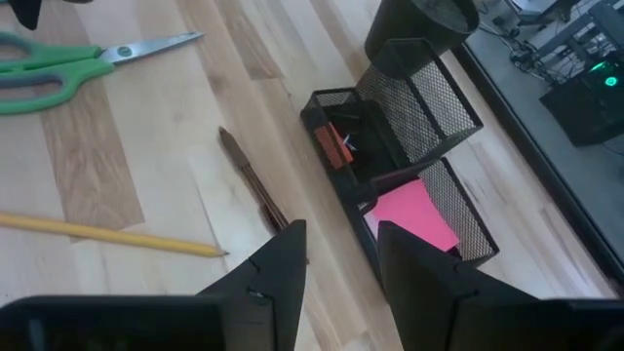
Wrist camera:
Question: Along the line the hand is pointing, how far ahead of the fingertips does the yellow pencil at <107, 234> lie? Measure in centimetres. Number only.
Answer: 9.5

Question: what's the side-to-side gap from the fingers to the dark pencil at <253, 180>
Measure in centimetres. Number only. Count left as positive.
Answer: 6.4

Question: For the fingers to point straight at the yellow pencil at <107, 234>, how much horizontal and vertical travel is needed? Measure in centimetres. Number only. Use signs: + is left and up.
Answer: [15.4, -5.8]

Question: If the hand keeps moving straight where it points, how far until the fingertips are level with the dark pencil at <253, 180>? Measure in centimetres. Number only.
Answer: 16.5

